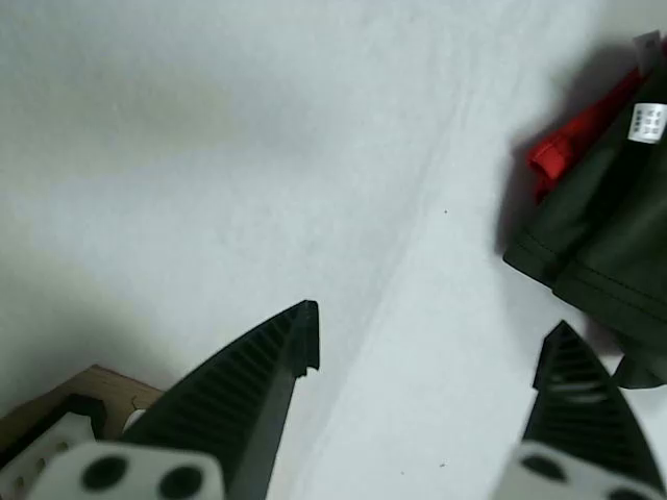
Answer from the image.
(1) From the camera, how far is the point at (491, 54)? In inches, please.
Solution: It's about 8.2 in away.
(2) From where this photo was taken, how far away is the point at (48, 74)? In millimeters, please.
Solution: Around 180 mm.
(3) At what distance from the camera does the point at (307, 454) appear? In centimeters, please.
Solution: Looks like 22.5 cm.
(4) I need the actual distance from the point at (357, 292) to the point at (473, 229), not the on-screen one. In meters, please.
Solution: approx 0.061 m
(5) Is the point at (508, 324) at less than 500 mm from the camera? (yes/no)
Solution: yes
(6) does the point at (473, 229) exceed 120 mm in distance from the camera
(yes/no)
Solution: yes
